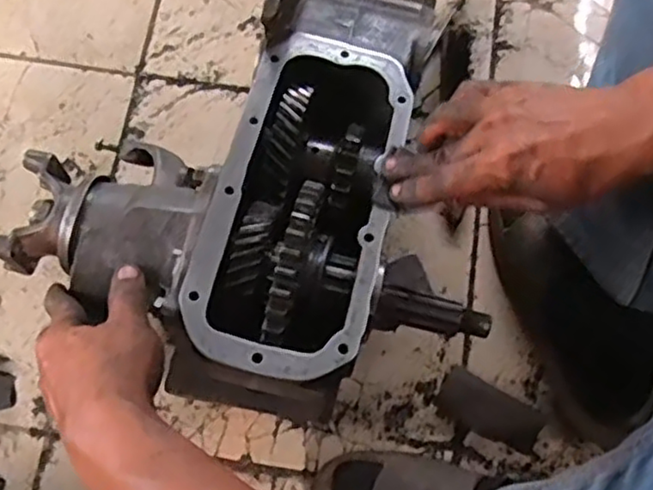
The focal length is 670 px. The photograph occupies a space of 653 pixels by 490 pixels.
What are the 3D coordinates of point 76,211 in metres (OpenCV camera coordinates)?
(-0.179, -0.024, 0.481)

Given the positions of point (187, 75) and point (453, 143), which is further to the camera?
point (187, 75)

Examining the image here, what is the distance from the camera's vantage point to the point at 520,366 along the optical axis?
2.279ft

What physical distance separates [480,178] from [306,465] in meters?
0.371

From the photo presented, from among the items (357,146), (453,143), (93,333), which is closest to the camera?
(93,333)

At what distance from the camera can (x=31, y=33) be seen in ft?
2.587

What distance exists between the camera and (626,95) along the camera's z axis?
15.64 inches

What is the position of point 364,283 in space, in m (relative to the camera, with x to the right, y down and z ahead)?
(0.026, 0.026, 0.464)

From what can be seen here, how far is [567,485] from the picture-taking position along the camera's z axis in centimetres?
37.9

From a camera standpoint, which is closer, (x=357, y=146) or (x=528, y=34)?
(x=357, y=146)

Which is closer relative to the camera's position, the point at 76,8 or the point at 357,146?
the point at 357,146

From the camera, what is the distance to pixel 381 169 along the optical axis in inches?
19.20

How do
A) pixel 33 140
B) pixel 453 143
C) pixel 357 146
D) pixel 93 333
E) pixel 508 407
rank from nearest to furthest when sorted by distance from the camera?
pixel 93 333 → pixel 453 143 → pixel 357 146 → pixel 508 407 → pixel 33 140

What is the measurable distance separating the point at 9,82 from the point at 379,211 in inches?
20.63

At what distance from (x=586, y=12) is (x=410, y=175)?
1.550ft

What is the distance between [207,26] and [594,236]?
0.493 metres

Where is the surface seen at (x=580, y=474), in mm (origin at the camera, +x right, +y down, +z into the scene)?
(145, 131, 385)

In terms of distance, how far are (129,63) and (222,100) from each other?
119 mm

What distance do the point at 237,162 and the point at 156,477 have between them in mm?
248

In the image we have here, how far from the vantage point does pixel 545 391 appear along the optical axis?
2.241 feet

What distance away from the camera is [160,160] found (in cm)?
65.4

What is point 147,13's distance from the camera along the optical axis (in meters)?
0.799

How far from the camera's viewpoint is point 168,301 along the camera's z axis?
0.457m
